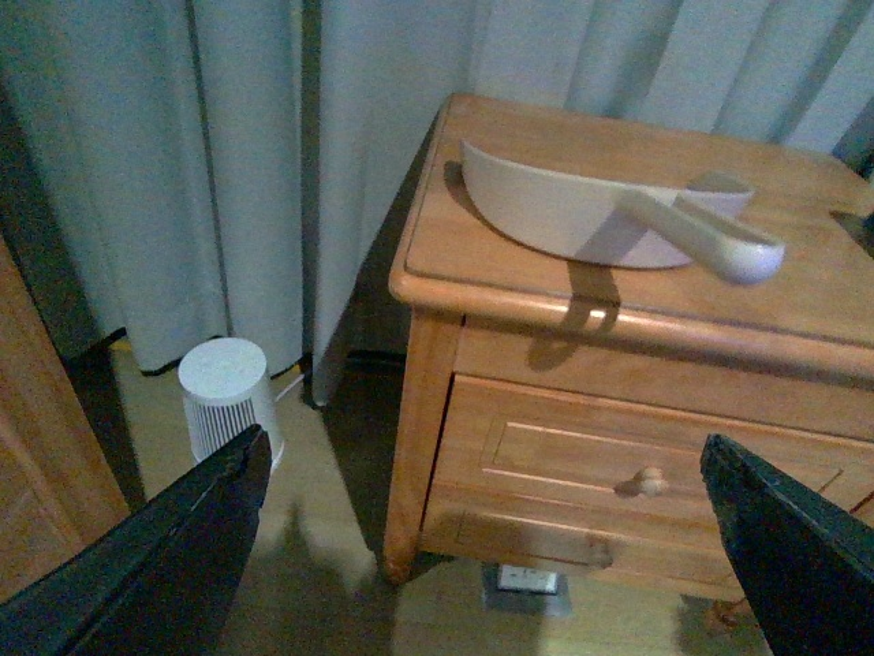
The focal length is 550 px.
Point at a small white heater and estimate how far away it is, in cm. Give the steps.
Location: (230, 399)
Edge pixels: (186, 415), (275, 399)
Apparent size = √((275 − 186)² + (415 − 399)²) = 90 px
Actual size ≈ 11.0 cm
Distance from the camera = focal length × actual size / apparent size = 550 × 11.0 / 90 = 67.2 cm
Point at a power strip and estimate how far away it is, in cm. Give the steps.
Location: (526, 581)
Edge pixels: (497, 577), (557, 583)
Apparent size = √((557 − 497)² + (583 − 577)²) = 60 px
Actual size ≈ 7.8 cm
Distance from the camera = focal length × actual size / apparent size = 550 × 7.8 / 60 = 71.5 cm
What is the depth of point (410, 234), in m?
0.395
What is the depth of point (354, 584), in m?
0.686
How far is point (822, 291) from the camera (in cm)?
39.3
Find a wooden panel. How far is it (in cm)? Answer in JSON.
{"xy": [43, 480], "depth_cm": 39.3}
